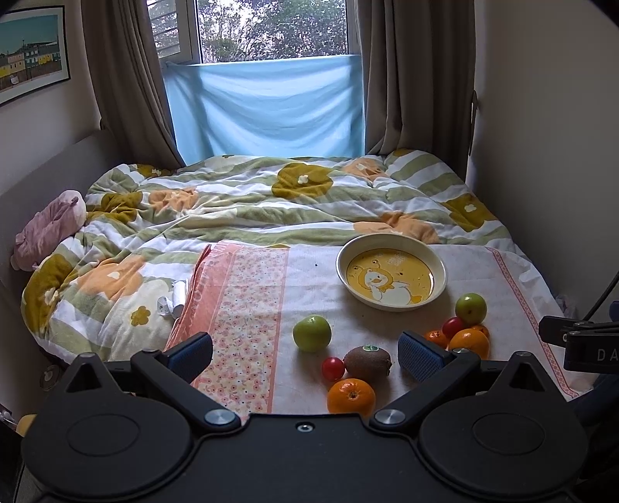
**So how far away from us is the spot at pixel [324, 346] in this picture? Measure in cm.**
39.4cm

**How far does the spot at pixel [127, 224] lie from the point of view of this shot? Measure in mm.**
1015mm

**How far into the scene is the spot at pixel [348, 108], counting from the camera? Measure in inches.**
58.3in

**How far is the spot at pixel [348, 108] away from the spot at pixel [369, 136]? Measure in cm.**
24.0cm

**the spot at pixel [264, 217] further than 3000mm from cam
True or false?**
false

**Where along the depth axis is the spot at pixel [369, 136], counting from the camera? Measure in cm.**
141.5cm

